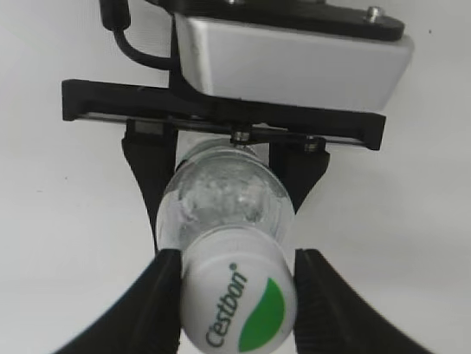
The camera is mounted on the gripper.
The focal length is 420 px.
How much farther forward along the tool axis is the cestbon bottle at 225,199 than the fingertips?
Roughly 0.039 meters
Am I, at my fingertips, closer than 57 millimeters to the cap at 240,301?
Yes
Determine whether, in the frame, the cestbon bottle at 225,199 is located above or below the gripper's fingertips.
Above
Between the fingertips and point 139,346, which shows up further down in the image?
Point 139,346
